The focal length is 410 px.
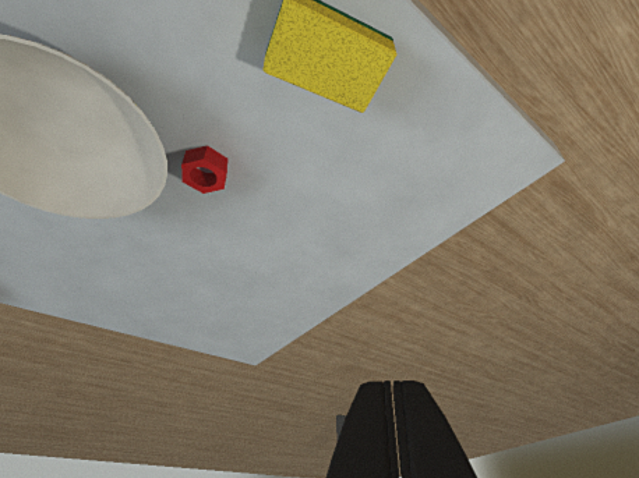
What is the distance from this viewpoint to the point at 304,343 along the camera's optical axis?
2185 mm

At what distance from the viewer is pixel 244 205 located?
0.46 meters

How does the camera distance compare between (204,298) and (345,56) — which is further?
(204,298)

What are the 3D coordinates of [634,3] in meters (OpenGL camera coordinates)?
(0.719, 0.538, -0.888)

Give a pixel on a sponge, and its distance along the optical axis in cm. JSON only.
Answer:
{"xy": [327, 50], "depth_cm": 30.1}

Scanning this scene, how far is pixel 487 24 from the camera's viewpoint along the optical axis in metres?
0.94

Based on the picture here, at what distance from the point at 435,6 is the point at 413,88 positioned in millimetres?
706

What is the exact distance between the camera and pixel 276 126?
0.38m

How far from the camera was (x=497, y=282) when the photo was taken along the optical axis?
175.2 cm

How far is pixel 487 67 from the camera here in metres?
1.01

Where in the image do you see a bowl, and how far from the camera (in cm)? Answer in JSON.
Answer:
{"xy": [36, 126], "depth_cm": 38.1}

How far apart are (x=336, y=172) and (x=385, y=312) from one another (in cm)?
161.4

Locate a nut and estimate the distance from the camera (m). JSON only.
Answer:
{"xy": [200, 176], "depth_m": 0.417}

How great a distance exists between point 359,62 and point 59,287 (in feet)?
1.66

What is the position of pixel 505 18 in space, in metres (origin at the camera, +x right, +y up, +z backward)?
(0.432, 0.507, -0.924)

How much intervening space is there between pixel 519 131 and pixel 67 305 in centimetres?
62.9

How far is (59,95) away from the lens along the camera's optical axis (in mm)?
359

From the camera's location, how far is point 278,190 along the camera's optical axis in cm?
44.2
